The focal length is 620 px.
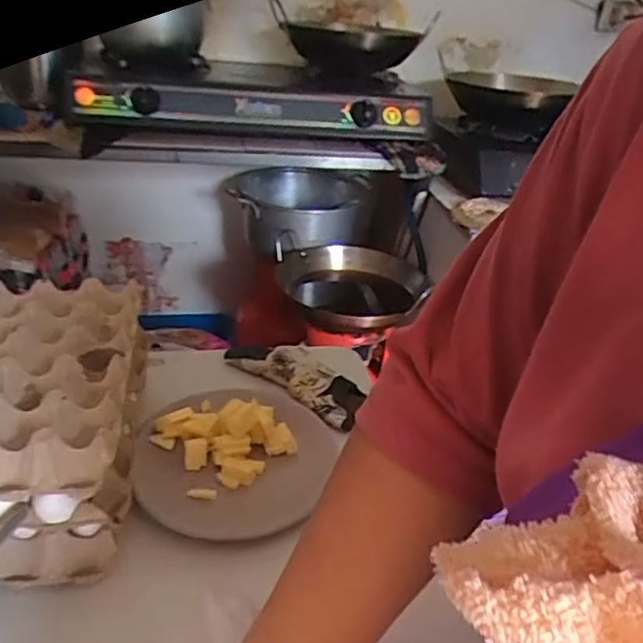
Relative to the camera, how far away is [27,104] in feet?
4.253

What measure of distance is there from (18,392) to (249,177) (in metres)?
1.126

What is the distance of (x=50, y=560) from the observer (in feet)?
1.627

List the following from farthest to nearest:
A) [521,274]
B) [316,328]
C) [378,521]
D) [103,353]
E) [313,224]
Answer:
1. [313,224]
2. [316,328]
3. [103,353]
4. [378,521]
5. [521,274]

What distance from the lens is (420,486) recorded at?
325 mm

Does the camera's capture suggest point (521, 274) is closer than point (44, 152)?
Yes

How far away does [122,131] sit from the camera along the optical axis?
3.738 ft

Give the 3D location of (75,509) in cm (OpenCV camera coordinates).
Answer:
(-18.6, 14.3, 46.6)

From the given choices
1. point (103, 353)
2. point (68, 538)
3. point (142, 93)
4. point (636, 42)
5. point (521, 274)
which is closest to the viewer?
point (636, 42)

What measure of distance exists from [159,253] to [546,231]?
156.1 cm

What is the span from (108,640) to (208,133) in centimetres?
92.5

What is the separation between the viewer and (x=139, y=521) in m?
0.539

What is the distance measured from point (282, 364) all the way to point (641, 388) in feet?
1.909

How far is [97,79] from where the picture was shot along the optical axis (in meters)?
1.118

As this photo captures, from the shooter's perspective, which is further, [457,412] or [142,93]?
[142,93]

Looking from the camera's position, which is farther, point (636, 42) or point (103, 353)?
point (103, 353)

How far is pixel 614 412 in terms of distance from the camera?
0.200 metres

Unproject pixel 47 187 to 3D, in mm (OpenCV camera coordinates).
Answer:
(-621, -304, 1393)

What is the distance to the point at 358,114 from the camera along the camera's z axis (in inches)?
48.73

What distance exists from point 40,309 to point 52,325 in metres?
0.023

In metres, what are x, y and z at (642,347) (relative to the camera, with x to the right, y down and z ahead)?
(0.103, 0.008, 0.197)

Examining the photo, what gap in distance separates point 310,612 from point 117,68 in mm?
1094

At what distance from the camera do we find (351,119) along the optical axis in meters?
1.279
